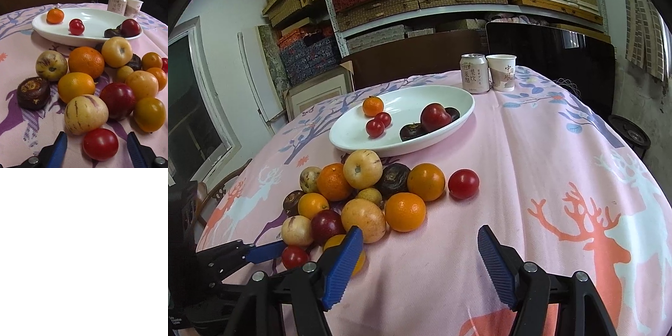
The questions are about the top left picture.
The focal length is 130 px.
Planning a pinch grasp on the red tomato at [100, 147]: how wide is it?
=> 0.031 m
